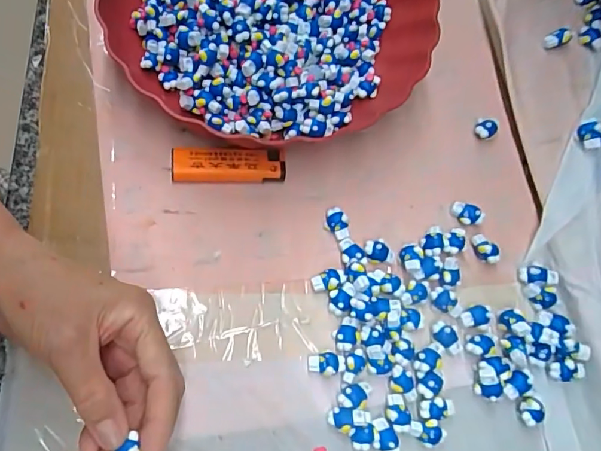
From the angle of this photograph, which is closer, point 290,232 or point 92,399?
point 92,399

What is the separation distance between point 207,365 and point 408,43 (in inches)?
11.11

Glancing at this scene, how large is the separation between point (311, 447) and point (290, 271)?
0.110m

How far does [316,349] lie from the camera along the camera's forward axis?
0.307m

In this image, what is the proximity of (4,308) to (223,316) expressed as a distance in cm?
13.4

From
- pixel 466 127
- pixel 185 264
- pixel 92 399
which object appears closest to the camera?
pixel 92 399

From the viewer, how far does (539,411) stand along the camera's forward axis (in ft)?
1.051

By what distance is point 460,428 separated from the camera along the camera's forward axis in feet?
1.023

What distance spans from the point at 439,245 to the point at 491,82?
17.3cm

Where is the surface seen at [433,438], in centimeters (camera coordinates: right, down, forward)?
(7.6, 12.8, 29.8)

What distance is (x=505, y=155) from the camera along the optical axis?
0.403 meters

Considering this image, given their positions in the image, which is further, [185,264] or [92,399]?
[185,264]

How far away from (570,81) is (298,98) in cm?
22.3

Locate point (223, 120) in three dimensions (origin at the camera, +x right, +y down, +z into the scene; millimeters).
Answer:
(-58, -77, 338)

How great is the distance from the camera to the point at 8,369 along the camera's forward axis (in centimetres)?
25.8

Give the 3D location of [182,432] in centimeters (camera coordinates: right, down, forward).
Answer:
(-7.2, 12.5, 27.0)

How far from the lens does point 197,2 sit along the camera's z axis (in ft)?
1.154

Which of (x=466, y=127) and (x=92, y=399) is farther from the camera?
(x=466, y=127)

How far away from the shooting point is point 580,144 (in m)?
0.386

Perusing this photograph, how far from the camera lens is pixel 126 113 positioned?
1.106 feet

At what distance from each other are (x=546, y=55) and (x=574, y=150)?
0.092 m

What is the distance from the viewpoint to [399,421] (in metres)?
0.297

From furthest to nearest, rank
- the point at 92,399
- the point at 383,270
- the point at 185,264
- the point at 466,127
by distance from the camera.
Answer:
the point at 466,127 > the point at 383,270 > the point at 185,264 > the point at 92,399
